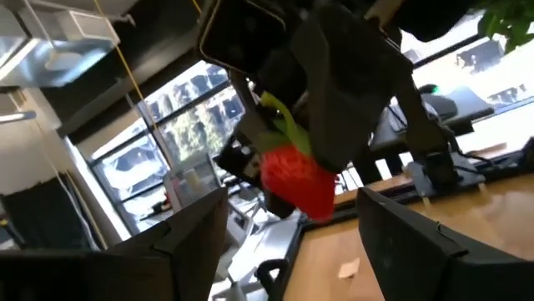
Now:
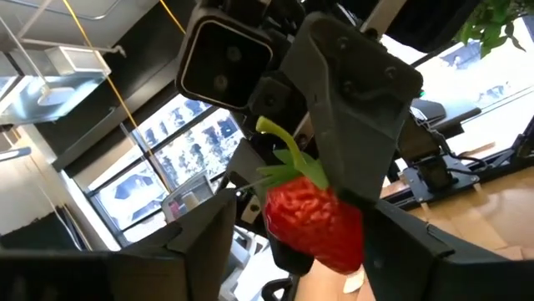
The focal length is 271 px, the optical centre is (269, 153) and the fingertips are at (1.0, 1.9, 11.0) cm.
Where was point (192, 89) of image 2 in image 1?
[210, 54]
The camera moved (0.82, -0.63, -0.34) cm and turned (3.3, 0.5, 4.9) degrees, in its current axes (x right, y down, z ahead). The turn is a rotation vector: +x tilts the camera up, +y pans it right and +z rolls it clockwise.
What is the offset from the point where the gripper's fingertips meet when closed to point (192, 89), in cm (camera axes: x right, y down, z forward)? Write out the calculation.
Match in image 1: (210, 54)
Lens distortion: small
Corrected for the turn = (210, 54) rotated by (-3.3, -0.5, -4.9) degrees = (201, 77)
Disparity in y = 77 - 89 = -12 px
Pixels from centre = 77 - 153 = -76 px
Depth = (focal length * move down - pixels from centre * move ahead) / disparity = (271 * (-0.63) - (-76) * (-0.34)) / (-12) = (-170.73 - 25.84) / (-12) = -196.57 / (-12) = 16.4 cm
Right of the camera = (x - centre x) * depth / focal length = (192 - 269) * 16.4 / 271 = -4.7 cm
Down from the camera = (y - centre y) * depth / focal length = (89 - 153) * 16.4 / 271 = -3.9 cm
Offset = (right, down, depth) - fingertips = (-4.7, -3.9, 16.4) - (1.0, 1.9, 11.0) = (-5.7, -5.8, 5.4) cm
Between the fingers? no
